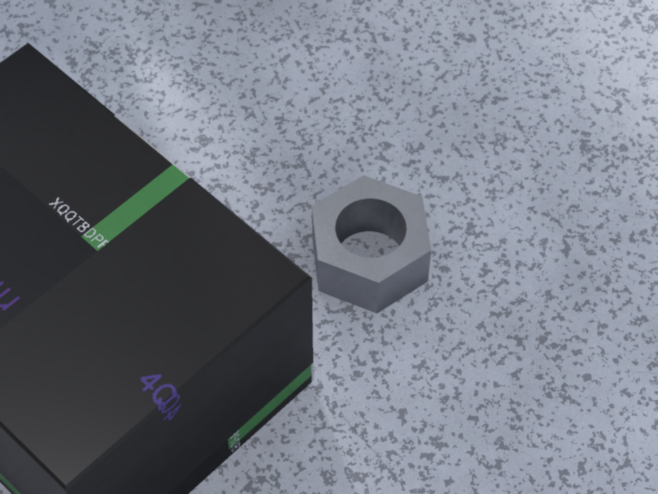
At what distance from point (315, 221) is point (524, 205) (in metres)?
0.067

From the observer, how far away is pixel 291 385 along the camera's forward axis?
422mm

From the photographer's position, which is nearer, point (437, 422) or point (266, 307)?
point (266, 307)

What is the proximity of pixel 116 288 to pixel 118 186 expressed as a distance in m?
0.031

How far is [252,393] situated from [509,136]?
12.9 cm

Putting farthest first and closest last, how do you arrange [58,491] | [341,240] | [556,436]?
1. [341,240]
2. [556,436]
3. [58,491]

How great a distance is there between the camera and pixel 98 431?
36.3cm

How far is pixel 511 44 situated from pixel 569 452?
0.475ft

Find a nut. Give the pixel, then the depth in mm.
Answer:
[374, 215], 453 mm

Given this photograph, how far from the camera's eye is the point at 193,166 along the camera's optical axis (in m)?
0.474

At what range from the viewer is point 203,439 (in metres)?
0.398

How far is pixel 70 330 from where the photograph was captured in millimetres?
378

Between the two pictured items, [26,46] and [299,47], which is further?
[299,47]

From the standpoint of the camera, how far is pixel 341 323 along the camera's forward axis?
0.443 meters

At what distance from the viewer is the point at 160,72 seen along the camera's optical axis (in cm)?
49.4

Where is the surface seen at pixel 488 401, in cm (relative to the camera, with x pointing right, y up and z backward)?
(4.4, -4.3, -43.0)

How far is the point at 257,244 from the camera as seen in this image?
392 millimetres

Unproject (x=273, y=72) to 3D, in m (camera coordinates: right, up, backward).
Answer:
(-0.018, 0.056, -0.494)
